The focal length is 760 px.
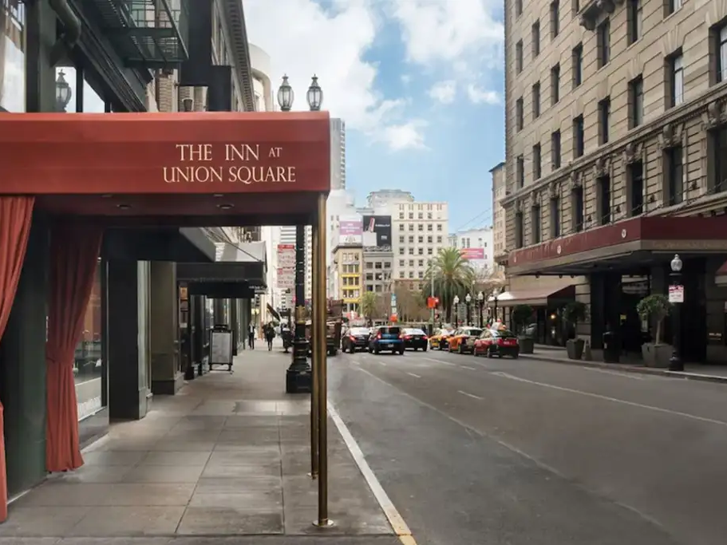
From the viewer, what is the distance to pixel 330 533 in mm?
6579

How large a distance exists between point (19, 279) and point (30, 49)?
106 inches

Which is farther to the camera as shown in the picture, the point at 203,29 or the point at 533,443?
the point at 203,29

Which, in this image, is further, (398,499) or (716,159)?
(716,159)

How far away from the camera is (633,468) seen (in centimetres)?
957

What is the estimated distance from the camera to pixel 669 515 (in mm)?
7342

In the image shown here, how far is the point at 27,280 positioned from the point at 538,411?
10.7 m

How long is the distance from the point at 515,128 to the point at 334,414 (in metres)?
39.8

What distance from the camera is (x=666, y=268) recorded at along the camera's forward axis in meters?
32.9

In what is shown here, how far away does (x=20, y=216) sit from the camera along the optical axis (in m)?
6.80

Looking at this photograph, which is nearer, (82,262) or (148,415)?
(82,262)

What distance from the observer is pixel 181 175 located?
6808mm

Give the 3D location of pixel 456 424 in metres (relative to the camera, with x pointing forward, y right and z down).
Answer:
(13.77, 1.69, 2.76)

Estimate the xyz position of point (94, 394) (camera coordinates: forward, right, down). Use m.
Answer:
(11.44, -4.06, 1.84)

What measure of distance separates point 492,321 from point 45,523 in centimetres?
6267

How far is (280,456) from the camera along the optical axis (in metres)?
10.2

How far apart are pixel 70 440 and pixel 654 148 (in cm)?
3001

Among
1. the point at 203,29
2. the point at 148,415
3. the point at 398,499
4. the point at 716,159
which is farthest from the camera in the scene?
the point at 716,159

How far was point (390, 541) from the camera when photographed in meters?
6.42

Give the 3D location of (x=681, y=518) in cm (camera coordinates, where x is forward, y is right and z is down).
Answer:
(725, 303, 234)

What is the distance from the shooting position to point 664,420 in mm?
13805

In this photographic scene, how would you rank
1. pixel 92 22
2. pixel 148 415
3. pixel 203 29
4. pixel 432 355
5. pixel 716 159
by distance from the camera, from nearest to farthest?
pixel 92 22
pixel 148 415
pixel 203 29
pixel 716 159
pixel 432 355

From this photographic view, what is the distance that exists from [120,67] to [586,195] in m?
32.0
